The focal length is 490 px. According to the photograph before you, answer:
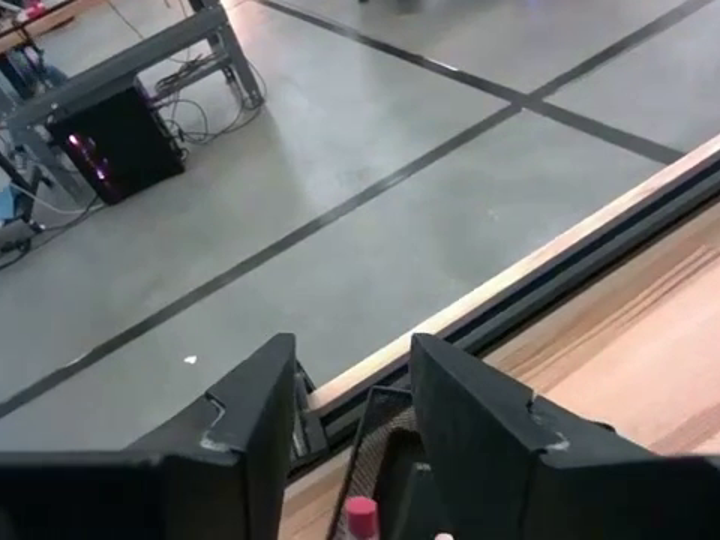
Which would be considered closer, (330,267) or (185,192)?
(330,267)

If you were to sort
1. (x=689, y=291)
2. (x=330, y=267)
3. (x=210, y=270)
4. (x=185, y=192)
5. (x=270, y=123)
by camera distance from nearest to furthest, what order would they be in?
(x=689, y=291) → (x=330, y=267) → (x=210, y=270) → (x=185, y=192) → (x=270, y=123)

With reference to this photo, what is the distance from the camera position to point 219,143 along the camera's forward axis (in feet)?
8.80

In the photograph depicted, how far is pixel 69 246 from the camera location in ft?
7.68

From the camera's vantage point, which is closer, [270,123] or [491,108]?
[491,108]

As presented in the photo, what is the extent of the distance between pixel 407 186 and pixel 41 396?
1.58m

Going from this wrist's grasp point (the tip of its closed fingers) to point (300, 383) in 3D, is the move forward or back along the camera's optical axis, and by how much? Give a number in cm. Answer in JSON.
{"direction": "forward", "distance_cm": 18.8}

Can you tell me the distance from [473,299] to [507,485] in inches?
10.39

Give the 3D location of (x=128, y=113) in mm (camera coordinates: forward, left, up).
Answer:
(2261, 1124, 761)

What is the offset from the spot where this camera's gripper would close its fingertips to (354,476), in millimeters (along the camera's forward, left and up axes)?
(157, 4, -94)

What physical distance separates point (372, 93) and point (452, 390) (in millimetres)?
2682

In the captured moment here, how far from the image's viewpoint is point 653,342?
0.929 ft

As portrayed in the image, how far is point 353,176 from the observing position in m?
2.10

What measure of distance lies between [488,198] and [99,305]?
160.1cm

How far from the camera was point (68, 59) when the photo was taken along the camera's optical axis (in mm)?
2347

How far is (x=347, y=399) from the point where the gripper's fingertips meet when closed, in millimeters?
193

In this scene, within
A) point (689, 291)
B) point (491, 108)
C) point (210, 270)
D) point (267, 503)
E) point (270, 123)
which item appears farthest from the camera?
point (270, 123)

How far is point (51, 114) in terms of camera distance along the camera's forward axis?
222.3 centimetres

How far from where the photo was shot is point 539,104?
6.915 ft

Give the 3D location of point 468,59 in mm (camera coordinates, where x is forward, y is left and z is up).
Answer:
(2569, -557, 1091)

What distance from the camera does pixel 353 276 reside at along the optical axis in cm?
167.2

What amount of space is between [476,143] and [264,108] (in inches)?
54.09

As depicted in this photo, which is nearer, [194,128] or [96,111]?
[96,111]

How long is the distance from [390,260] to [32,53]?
2053mm

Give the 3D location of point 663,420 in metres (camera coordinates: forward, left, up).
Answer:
(0.254, -0.151, -0.075)

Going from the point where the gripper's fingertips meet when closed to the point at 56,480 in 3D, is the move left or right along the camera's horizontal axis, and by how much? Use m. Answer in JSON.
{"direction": "left", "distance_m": 0.022}

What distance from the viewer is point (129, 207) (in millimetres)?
2453
